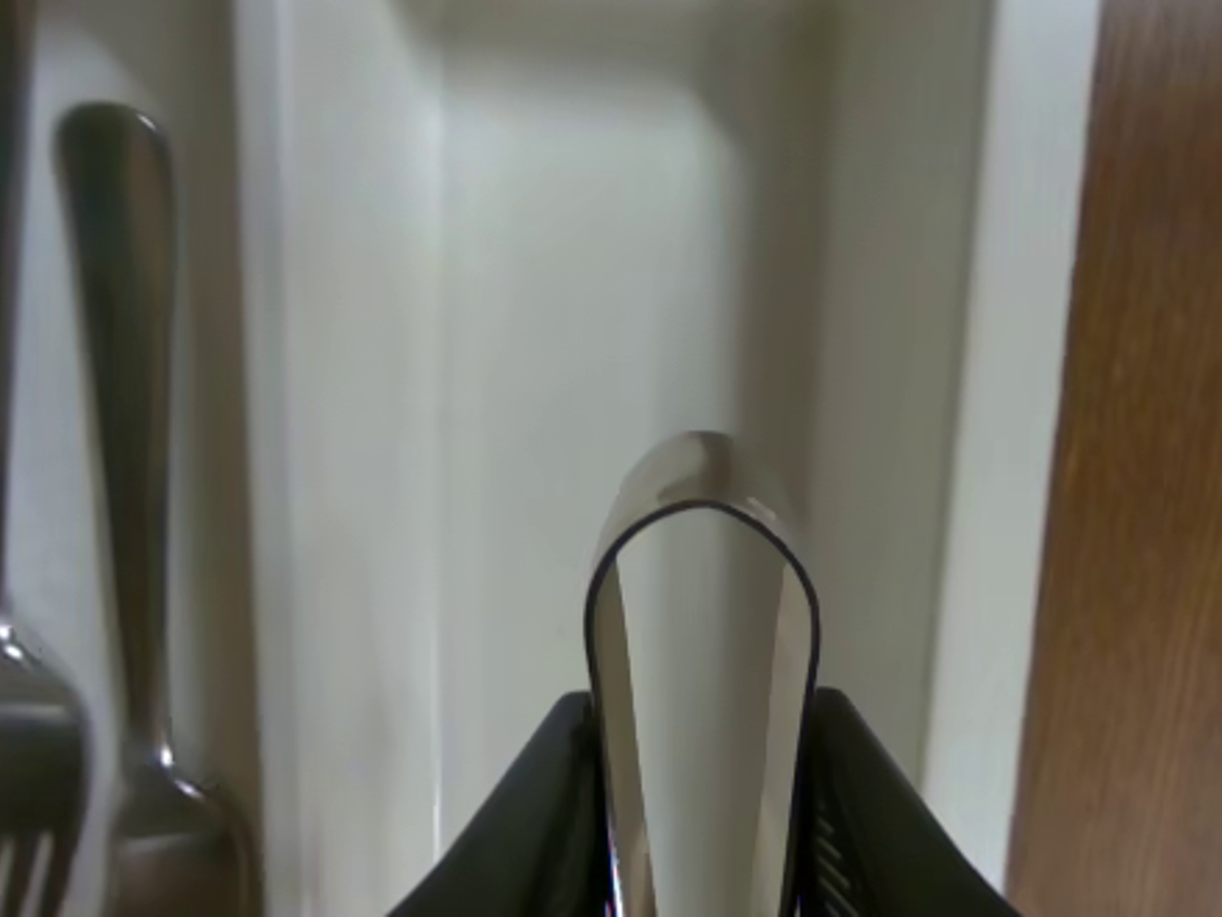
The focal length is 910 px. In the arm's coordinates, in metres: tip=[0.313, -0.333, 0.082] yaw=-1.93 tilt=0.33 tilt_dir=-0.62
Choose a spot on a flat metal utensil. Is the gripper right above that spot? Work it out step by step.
Flat metal utensil: pixel (695, 654)
Spot straight below the gripper: (669, 536)
Offset right in the image ≈ 0.005 m
Offset up in the image ≈ -0.026 m
Image right, in the arm's axes = (cos(yaw), sin(yaw)) = (cos(-1.93), sin(-1.93)) = (-0.352, -0.936)
Image up, in the arm's axes = (-sin(yaw), cos(yaw)) = (0.936, -0.352)
Move = offset right × image right + offset up × image up = 0.005 × (-0.352, -0.936) + (-0.026) × (0.936, -0.352) = (-0.026, 0.004) m
Goal = tip + move = (0.313, -0.333) + (-0.026, 0.004) = (0.287, -0.329) m
Distance to move = √((-0.026)² + 0.004²) = 0.026 m
Lined up (within 0.02 m)? 0.026 ≥ 0.02, so no
